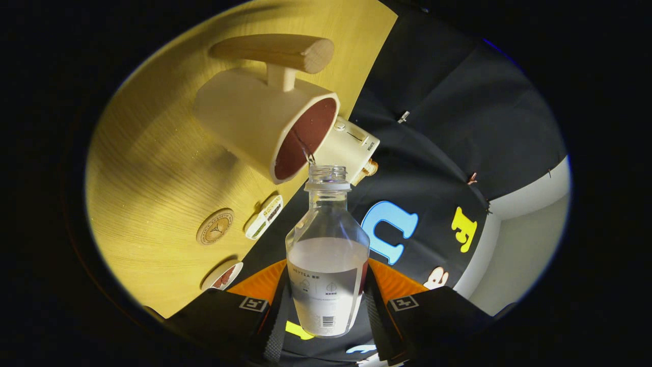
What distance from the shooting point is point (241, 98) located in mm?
81

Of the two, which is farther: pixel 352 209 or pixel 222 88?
pixel 352 209

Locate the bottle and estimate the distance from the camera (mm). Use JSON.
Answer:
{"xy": [327, 255], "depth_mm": 96}

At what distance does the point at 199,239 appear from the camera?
7.68 inches

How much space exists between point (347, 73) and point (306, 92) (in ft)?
1.227

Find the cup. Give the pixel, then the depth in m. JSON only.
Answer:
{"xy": [265, 122], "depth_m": 0.079}

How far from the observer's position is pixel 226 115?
86mm

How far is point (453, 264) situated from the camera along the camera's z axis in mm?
788

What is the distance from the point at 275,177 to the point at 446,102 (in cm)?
113.0

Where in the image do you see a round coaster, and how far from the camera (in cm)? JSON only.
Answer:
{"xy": [215, 226], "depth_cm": 22.5}

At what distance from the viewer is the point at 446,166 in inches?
38.88

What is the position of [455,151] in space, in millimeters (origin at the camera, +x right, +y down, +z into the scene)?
(898, -316, 921)

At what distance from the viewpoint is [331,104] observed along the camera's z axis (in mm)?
117

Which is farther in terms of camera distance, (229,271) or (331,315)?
(229,271)

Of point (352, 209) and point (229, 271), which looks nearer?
point (229, 271)

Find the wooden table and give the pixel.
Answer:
(147,168)

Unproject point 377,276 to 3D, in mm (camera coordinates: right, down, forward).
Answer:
(35, 73, 103)

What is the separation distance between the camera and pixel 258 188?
32.6 centimetres

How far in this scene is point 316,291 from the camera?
0.307ft

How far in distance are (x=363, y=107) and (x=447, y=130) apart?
1.957ft

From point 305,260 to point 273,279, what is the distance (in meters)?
0.034
